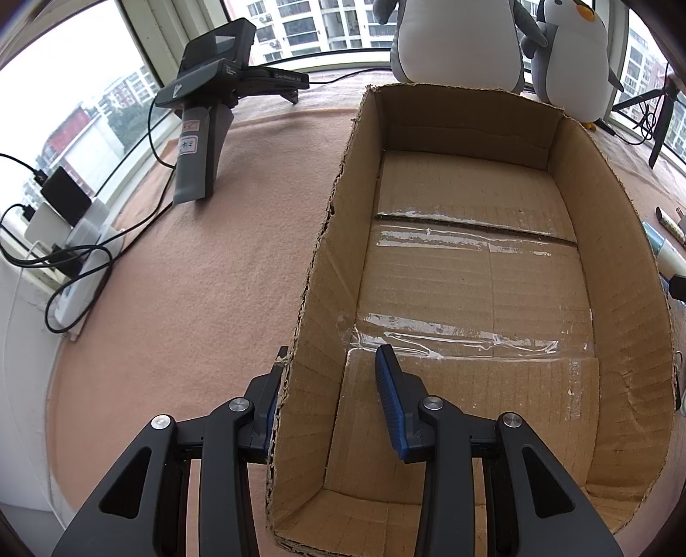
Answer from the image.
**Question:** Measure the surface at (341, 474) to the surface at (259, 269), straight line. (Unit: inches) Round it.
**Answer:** 5

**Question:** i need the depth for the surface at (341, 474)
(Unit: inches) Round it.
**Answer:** 4

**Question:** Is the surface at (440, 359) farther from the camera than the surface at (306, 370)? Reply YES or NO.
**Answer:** YES

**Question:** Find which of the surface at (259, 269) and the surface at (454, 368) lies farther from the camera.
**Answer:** surface at (259, 269)

